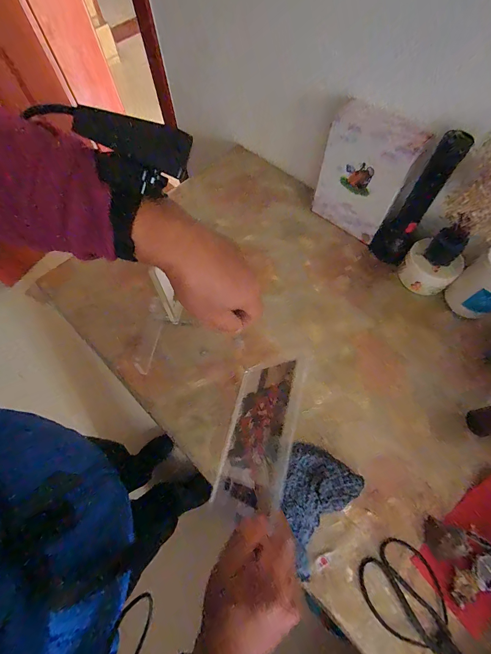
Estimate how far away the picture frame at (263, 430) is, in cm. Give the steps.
Endpoints: (273, 364), (237, 521)
Physical size ~ 19.9 cm
Size in the image = sqrt((273 - 237)**2 + (521 - 364)**2) = 161 px
Focal length ~ 300 px
Depth = focal length * physical size / size in the image = 300 * 19.9 / 161 = 37.1 cm
